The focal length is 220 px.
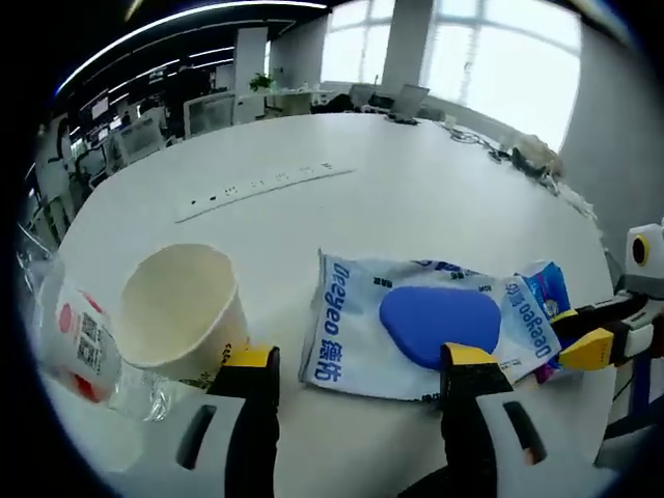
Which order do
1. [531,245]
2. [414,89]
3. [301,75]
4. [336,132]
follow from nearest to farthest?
[531,245] < [336,132] < [414,89] < [301,75]

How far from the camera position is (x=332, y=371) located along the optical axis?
0.402 ft

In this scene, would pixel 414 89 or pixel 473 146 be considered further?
pixel 414 89

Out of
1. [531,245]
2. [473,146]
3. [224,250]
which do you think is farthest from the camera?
[473,146]

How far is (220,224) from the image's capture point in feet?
0.735

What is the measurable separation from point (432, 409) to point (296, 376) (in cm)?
9.5

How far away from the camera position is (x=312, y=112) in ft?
6.742

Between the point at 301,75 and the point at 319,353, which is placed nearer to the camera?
the point at 319,353

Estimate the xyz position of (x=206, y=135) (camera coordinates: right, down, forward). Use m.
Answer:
(-0.506, -0.415, 0.542)

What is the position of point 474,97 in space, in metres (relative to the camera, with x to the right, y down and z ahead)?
(1.229, -1.625, 1.546)

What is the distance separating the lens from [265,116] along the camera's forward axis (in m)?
3.939

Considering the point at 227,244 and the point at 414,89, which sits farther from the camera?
the point at 414,89

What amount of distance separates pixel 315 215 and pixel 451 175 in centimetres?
32.9

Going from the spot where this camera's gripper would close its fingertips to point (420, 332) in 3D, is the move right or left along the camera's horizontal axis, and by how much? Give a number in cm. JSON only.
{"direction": "right", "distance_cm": 5.0}

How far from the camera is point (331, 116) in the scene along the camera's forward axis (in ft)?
2.494

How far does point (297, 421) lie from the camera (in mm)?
104

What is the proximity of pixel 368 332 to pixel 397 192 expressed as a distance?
0.235 meters

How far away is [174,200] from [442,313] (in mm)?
391

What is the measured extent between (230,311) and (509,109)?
95.95 inches

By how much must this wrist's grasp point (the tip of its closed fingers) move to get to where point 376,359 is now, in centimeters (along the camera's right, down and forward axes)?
(1.7, 1.8, 0.9)

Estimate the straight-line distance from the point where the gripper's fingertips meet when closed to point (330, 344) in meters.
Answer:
0.018

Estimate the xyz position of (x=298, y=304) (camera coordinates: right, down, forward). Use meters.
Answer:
(-0.044, 0.038, 0.167)

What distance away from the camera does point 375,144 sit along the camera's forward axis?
1.626 feet

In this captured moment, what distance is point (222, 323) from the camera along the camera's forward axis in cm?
7.1

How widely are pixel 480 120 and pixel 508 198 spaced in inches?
77.07

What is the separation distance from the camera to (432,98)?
6.188ft

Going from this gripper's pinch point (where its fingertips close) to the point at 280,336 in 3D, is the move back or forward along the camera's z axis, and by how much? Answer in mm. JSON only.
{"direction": "forward", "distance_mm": 21}
